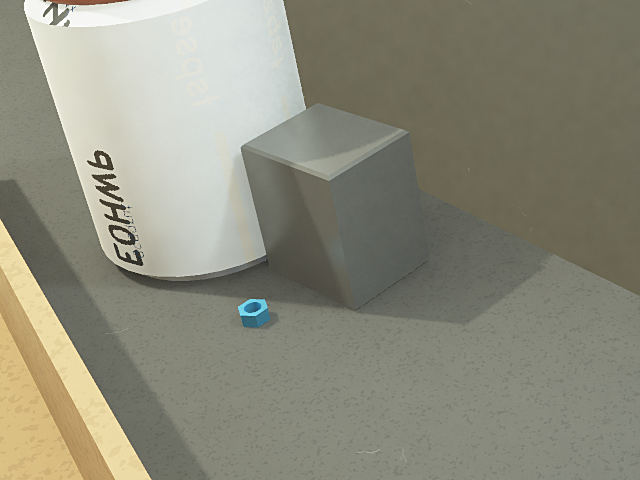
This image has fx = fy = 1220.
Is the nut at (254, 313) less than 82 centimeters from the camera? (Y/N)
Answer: Y
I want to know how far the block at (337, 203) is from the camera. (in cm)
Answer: It's about 39.3 centimeters away.
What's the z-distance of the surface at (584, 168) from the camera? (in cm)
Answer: Estimated at 66.4 centimeters.
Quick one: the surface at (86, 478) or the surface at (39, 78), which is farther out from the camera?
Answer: The surface at (39, 78) is the farther one.
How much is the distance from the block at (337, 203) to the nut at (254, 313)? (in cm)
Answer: I'd say 5.1 centimeters.
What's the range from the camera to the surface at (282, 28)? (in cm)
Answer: Depth: 42.9 centimeters.
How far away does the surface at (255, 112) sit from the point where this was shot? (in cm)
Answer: Somewhere near 42.2 centimeters.
